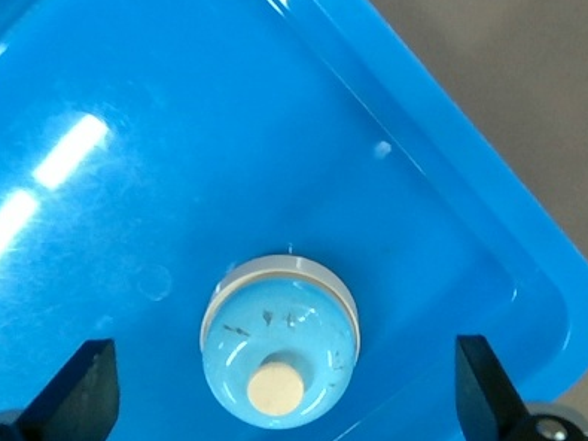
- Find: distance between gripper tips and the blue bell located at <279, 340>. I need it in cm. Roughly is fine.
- About 5 centimeters straight-line.
